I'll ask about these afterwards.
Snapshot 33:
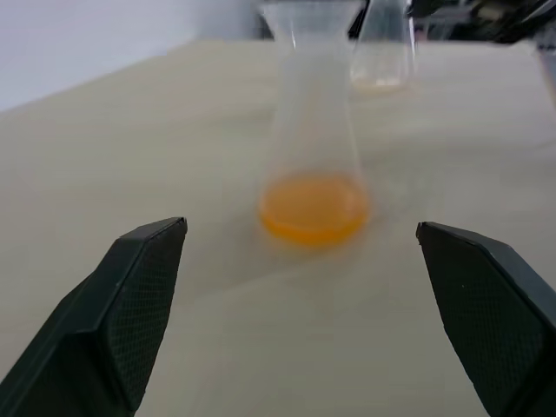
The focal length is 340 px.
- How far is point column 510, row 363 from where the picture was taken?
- 6.3 cm
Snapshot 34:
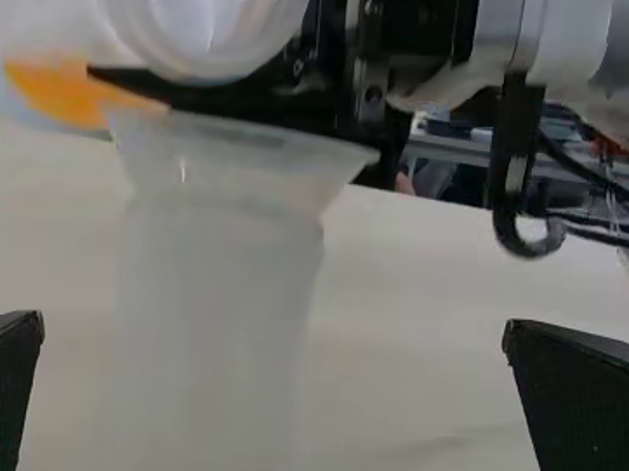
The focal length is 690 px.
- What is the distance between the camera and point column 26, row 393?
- 9.3 cm
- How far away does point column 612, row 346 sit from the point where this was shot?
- 8.8 cm
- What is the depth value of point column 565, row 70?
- 19.6 cm
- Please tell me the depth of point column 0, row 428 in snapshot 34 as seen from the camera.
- 7.7 cm
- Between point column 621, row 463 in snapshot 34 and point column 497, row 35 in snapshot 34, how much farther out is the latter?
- 11.5 cm
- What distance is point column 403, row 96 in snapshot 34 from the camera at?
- 21.2 cm
